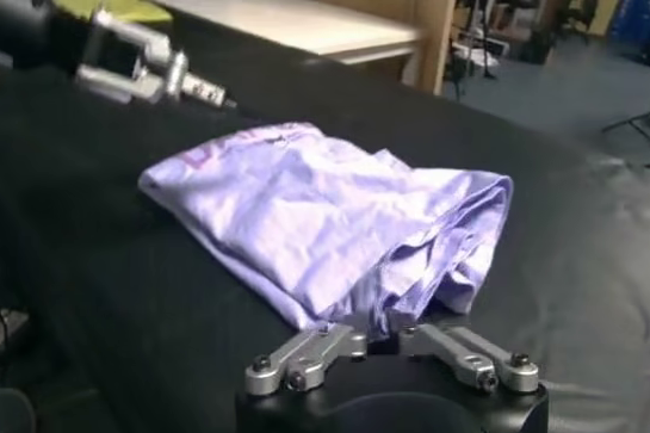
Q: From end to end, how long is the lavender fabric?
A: 0.288 metres
